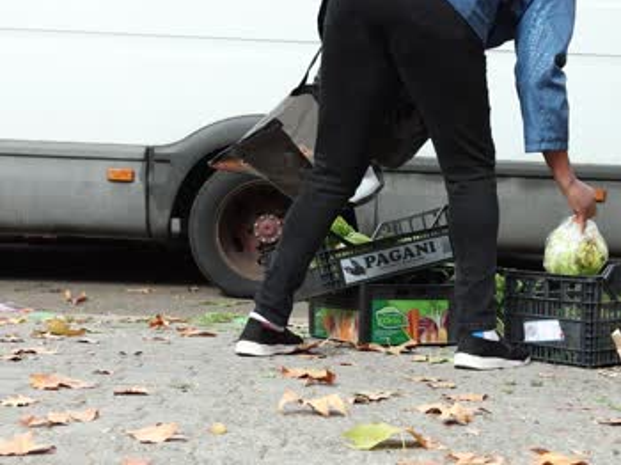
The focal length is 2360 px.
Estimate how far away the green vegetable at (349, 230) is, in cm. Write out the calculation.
Endpoints: (337, 217), (370, 241)
Actual span ≈ 16.5 cm
Span in the image = sqrt((370 - 337)^2 + (241 - 217)^2) = 41 px
Distance = focal length * actual span / span in the image = 2360 * 16.5 / 41 = 949.8 cm
